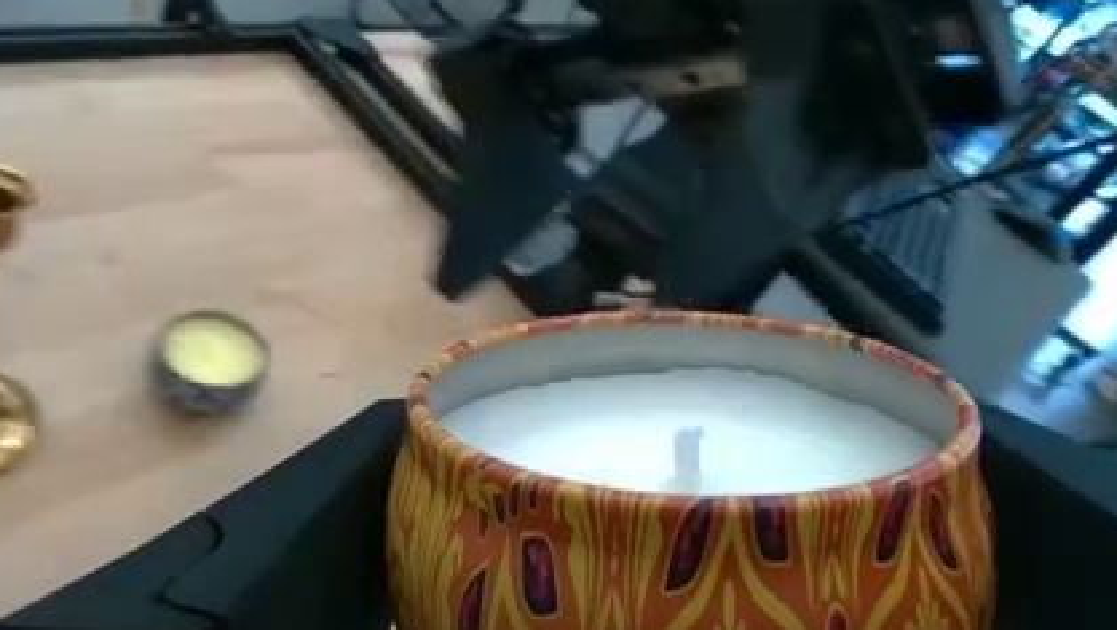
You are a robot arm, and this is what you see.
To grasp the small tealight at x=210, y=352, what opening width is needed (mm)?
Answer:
60 millimeters.
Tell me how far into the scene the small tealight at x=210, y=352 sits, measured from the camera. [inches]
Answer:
19.5 inches.
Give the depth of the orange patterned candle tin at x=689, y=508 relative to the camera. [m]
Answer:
0.064 meters.
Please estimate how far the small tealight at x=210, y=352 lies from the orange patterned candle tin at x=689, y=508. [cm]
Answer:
48.6 centimeters.
